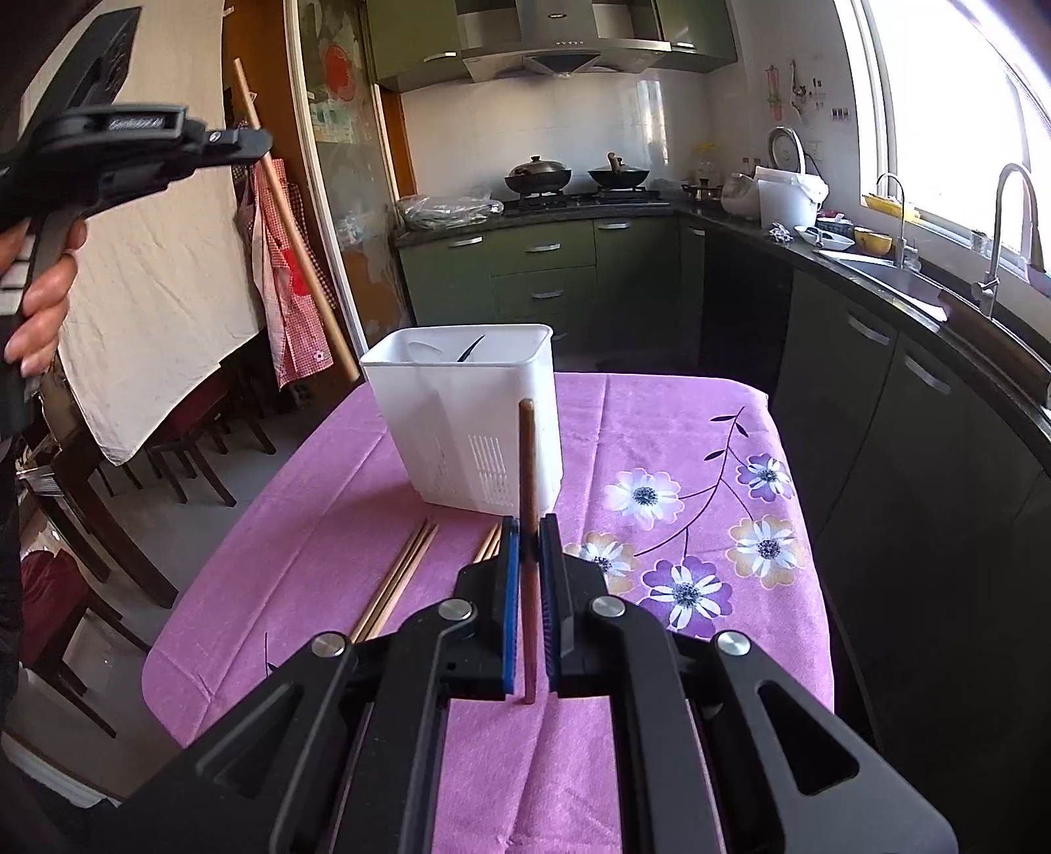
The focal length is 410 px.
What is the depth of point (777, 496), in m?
0.318
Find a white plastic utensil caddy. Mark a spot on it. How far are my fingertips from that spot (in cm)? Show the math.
Where the fingertips would meet: at (525, 545), depth ≈ 12.9 cm
White plastic utensil caddy: at (450, 413), depth ≈ 29.3 cm
Ahead = object depth - fingertip depth = 29.3 - 12.9 = 16.4 cm
Right of the fingertips ≈ -5.3 cm
Down from the fingertips ≈ -5.1 cm
Straight-line distance = √(ahead² + right² + down²) = √(16.4² + (-5.3)² + (-5.1)²) = 18.0 cm
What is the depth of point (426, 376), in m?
0.275
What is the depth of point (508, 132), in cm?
172.9
